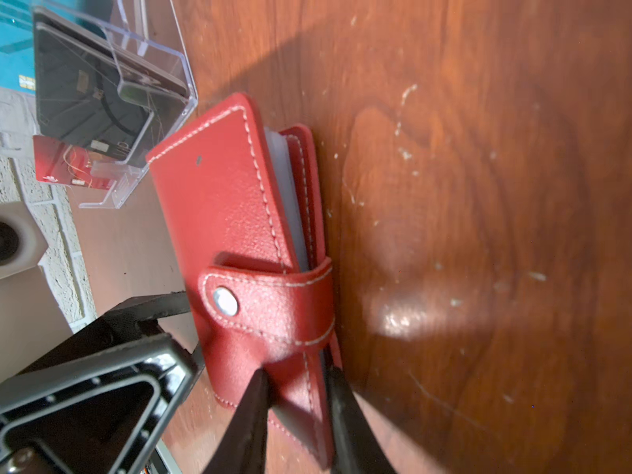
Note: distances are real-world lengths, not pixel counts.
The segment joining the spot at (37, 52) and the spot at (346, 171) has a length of 5.2 in.
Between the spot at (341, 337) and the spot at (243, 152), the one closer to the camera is the spot at (243, 152).
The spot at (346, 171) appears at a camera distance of 3.2 in.
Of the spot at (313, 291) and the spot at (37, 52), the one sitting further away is the spot at (37, 52).
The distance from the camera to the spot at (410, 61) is 2.5 in.
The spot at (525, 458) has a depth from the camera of 2.7 in.
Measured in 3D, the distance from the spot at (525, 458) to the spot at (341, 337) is 2.1 in.
